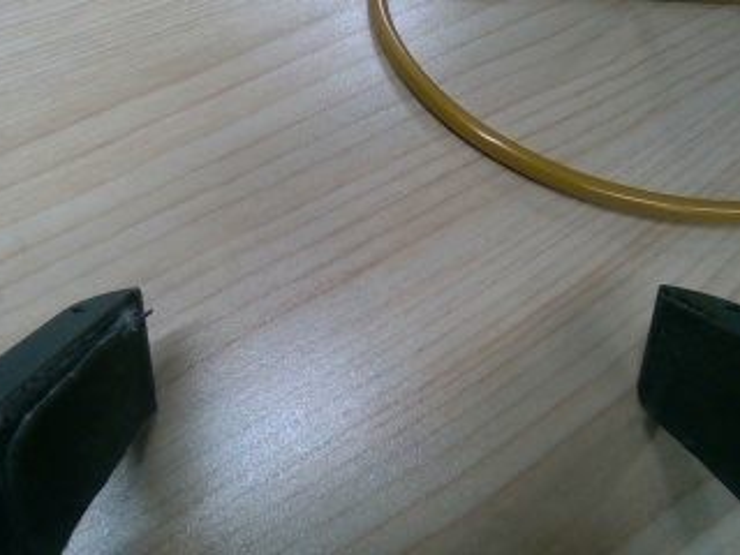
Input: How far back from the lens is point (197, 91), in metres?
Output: 0.153 metres
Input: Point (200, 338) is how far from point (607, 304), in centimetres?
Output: 10.2 centimetres
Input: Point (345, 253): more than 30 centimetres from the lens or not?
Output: no
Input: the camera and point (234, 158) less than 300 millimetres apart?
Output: yes
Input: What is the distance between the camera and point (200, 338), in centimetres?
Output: 12.0 centimetres
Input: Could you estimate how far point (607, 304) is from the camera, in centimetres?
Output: 13.0 centimetres
